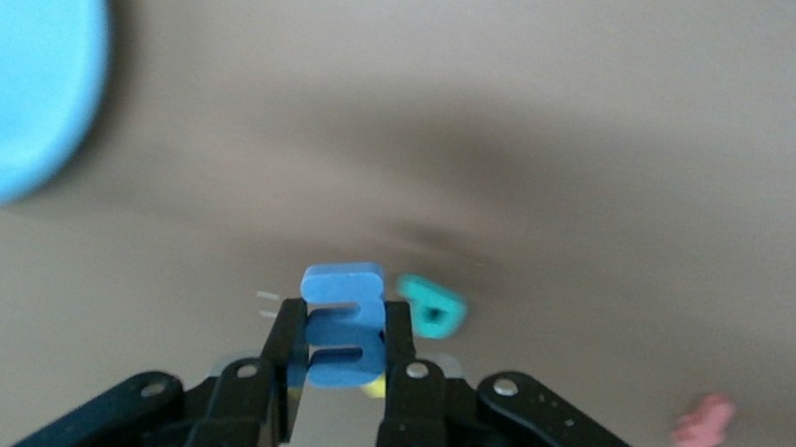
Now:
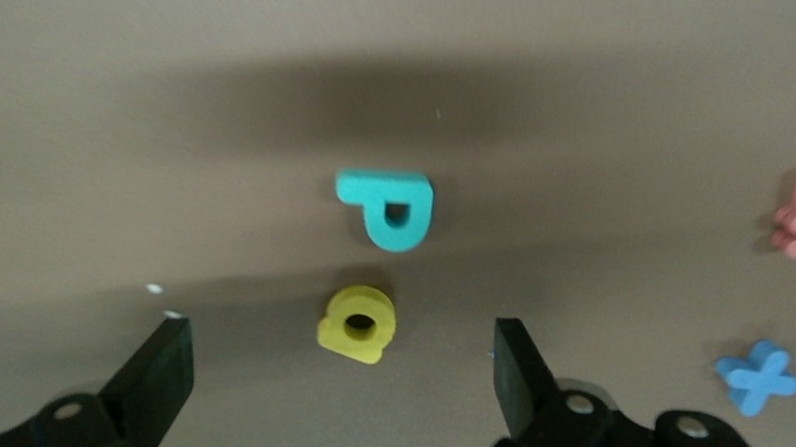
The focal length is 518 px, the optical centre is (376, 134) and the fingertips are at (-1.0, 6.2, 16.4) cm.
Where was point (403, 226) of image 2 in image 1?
[437, 323]
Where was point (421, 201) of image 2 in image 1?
[454, 313]
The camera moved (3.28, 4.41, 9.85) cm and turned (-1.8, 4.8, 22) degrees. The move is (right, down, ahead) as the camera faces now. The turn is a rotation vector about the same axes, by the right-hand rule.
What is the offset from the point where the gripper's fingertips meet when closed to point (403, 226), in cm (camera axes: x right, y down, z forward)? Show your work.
Match in image 1: (437, 323)
Lens distortion: small
Without the rotation = (437, 323) rotated by (1.8, -4.8, -22) degrees = (456, 276)
Shift in x = 456 - 403 = 53 px
Pixels from centre = 456 - 376 = 80 px
Depth = (focal length * move right - pixels from centre * move ahead) / shift = (518 * 3.28 - 80 * 9.85) / 53 = (1699.04 - 788) / 53 = 911.04 / 53 = 17.2 cm
Right of the camera = (x - centre x) * depth / focal length = (403 - 376) * 17.2 / 518 = 0.9 cm
Down from the camera = (y - centre y) * depth / focal length = (226 - 134) * 17.2 / 518 = 3.1 cm
Offset = (right, down, depth) - fingertips = (0.9, 3.1, 17.2) - (-1.0, 6.2, 16.4) = (1.9, -3.1, 0.8) cm
If I closed now, would that point be between the fingertips? no
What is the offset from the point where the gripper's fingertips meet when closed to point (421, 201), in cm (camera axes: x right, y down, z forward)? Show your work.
Match in image 1: (454, 313)
Lens distortion: small
Without the rotation = (454, 313) rotated by (1.8, -4.8, -22) degrees = (467, 260)
Shift in y = 260 - 201 = 59 px
Pixels from centre = 260 - 134 = 126 px
Depth = (focal length * move down - pixels from centre * move ahead) / shift = (518 * 4.41 - 126 * 9.85) / 59 = (2284.38 - 1241.1) / 59 = 1043.28 / 59 = 17.7 cm
Right of the camera = (x - centre x) * depth / focal length = (421 - 376) * 17.7 / 518 = 1.5 cm
Down from the camera = (y - centre y) * depth / focal length = (201 - 134) * 17.7 / 518 = 2.3 cm
Offset = (right, down, depth) - fingertips = (1.5, 2.3, 17.7) - (-1.0, 6.2, 16.4) = (2.5, -3.9, 1.3) cm
If I closed now, would that point be between the fingertips? no
